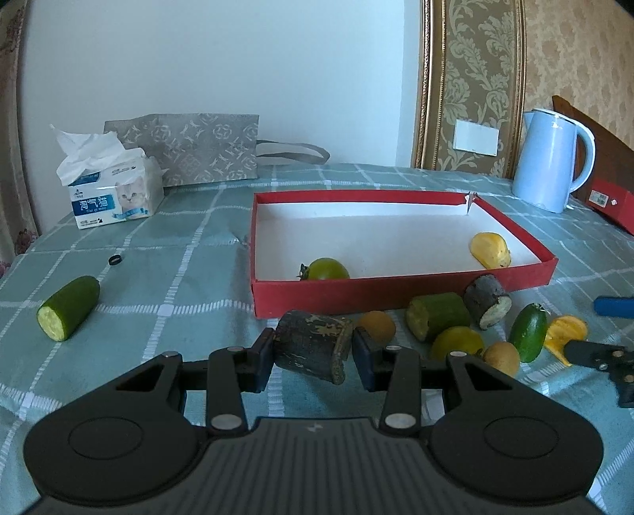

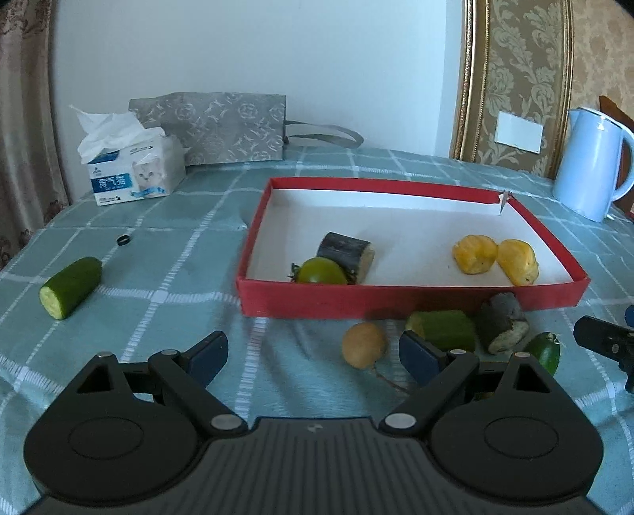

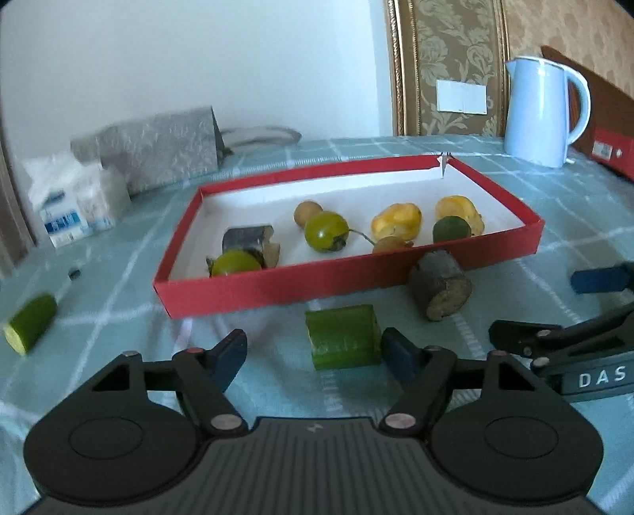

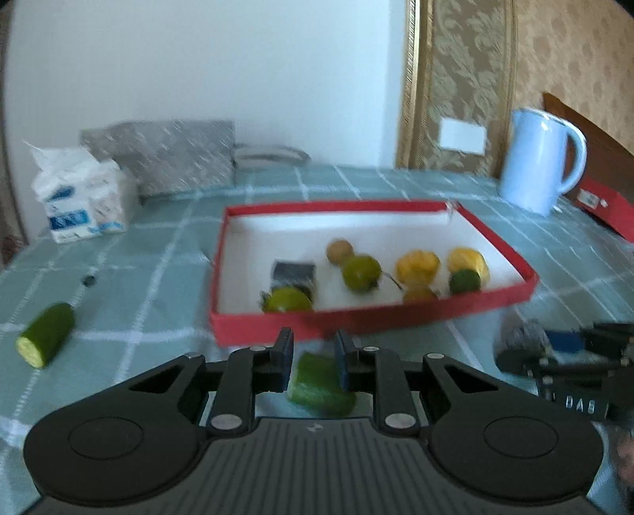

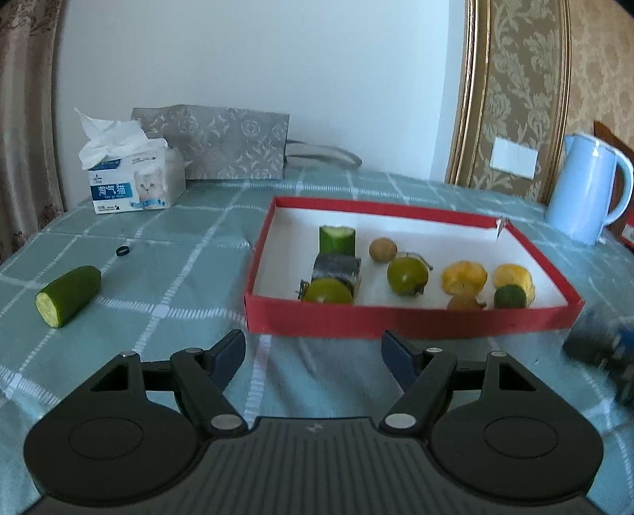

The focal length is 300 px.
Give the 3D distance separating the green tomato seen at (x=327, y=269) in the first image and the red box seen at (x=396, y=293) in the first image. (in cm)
5.6
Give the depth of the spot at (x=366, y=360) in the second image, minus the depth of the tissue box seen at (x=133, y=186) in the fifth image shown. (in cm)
-18.6
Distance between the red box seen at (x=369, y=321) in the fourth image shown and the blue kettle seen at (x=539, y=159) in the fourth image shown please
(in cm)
60.5
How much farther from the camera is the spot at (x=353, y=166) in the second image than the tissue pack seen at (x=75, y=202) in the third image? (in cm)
16.2
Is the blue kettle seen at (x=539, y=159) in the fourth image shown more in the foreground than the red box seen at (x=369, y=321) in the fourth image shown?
No.
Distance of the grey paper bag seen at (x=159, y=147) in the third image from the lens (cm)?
43.8
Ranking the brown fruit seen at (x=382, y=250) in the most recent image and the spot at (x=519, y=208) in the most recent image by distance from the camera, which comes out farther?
spot at (x=519, y=208) in the most recent image
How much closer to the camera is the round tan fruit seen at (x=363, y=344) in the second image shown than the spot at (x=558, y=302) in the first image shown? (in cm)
7.5
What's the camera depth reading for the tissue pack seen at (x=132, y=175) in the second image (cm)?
34.7
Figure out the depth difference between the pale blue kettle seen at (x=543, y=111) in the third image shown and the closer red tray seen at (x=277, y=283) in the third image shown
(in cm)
22.2
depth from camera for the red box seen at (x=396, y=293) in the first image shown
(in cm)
21.9
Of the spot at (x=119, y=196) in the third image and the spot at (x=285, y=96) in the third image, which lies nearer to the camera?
spot at (x=119, y=196) in the third image
